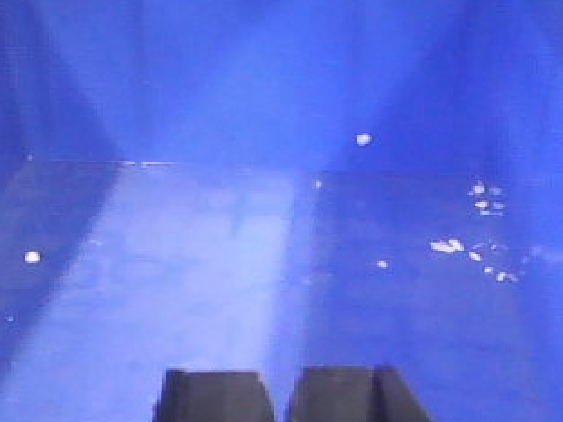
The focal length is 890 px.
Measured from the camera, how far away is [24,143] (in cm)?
58.9

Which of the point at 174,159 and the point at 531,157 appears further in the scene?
the point at 174,159

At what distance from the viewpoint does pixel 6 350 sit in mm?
422

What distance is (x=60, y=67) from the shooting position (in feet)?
1.857

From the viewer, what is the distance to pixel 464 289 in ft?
1.538

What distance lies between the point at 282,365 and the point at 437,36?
0.770ft

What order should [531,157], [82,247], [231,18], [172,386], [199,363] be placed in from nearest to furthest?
[172,386]
[199,363]
[531,157]
[82,247]
[231,18]

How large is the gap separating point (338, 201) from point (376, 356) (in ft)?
0.484

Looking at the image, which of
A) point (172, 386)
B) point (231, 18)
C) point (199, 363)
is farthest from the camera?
point (231, 18)

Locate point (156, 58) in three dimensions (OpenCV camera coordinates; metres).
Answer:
(-0.079, -0.096, 0.559)

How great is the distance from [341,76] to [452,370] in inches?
8.45

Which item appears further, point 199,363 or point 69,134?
point 69,134

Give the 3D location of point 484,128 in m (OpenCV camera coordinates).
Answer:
(0.127, -0.051, 0.558)

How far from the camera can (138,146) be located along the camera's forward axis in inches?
23.11

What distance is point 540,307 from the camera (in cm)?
41.8

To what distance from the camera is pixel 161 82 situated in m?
0.566

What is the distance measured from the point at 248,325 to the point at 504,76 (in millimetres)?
220

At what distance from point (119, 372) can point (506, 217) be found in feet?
0.803

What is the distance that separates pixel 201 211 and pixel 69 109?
0.389 ft

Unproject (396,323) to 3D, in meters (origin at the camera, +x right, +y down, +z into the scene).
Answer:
(0.056, 0.056, 0.443)

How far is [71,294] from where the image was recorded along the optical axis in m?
0.461

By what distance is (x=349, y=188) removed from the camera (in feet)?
1.844

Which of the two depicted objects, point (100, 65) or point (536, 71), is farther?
point (100, 65)
